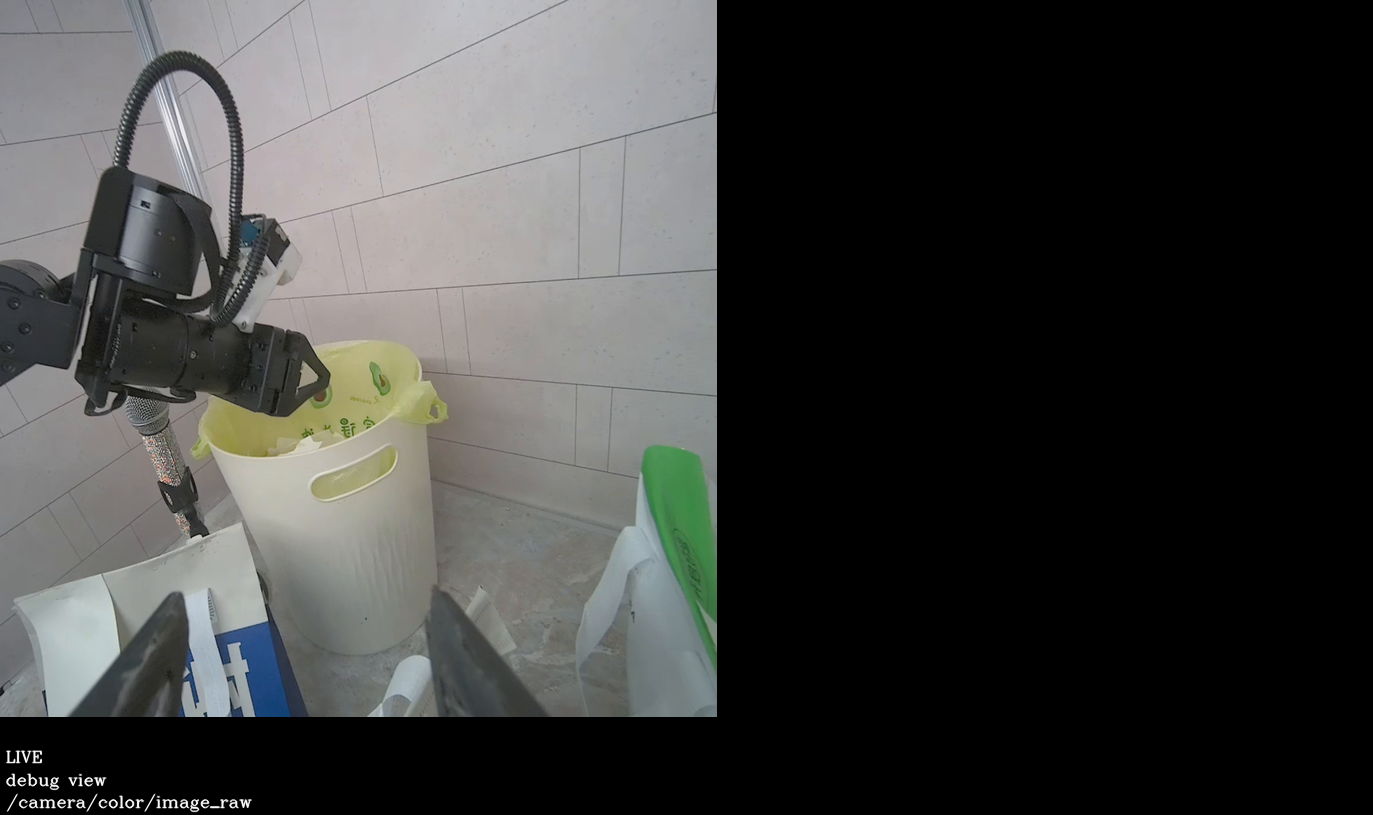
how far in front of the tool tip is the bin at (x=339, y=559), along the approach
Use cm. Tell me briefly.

Estimated 23.7 centimeters.

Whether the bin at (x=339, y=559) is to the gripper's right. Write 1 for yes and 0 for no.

1

